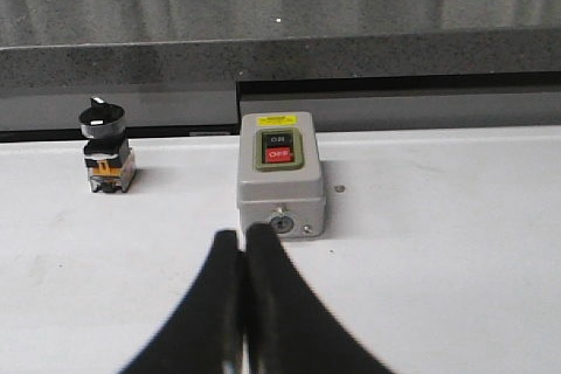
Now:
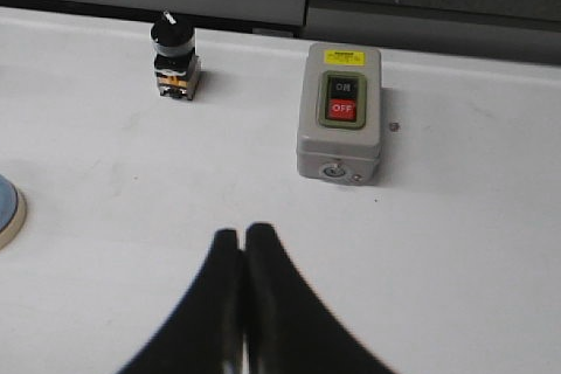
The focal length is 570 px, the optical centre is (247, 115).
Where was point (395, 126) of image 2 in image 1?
[341, 188]
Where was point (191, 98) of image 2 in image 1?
[125, 190]
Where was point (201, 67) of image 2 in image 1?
[136, 164]
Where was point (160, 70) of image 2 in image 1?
[90, 156]
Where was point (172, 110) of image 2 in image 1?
[105, 203]
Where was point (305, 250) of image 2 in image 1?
hidden
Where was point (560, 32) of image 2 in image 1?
[478, 89]
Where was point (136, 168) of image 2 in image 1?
[62, 257]
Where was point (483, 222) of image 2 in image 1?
[448, 255]
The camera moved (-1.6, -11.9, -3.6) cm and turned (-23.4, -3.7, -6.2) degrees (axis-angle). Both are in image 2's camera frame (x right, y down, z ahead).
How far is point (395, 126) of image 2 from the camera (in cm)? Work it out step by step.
In image 1: (341, 188)
Lens distortion: small
Without the rotation = (341, 188) rotated by (23.4, 3.7, 6.2) degrees = (387, -37)
Parallax in y = -37 − 126 = -163 px
Pixels from centre = -37 − 115 = -152 px
Depth = (focal length × move down − pixels from centre × move ahead) ÷ parallax = (570 × (-11.9) − (-152) × (-3.6)) ÷ (-163) = (-6783 − 547.2) ÷ (-163) = -7330.2 ÷ (-163) = 45.0 cm
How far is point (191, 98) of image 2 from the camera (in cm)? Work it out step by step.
In image 1: (125, 190)
Lens distortion: small
Without the rotation = (125, 190) rotated by (23.4, 3.7, 6.2) degrees = (165, -59)
Parallax in y = -59 − 98 = -157 px
Pixels from centre = -59 − 115 = -174 px
Depth = (focal length × move down − pixels from centre × move ahead) ÷ parallax = (570 × (-11.9) − (-174) × (-3.6)) ÷ (-157) = (-6783 − 626.4) ÷ (-157) = -7409.4 ÷ (-157) = 47.2 cm
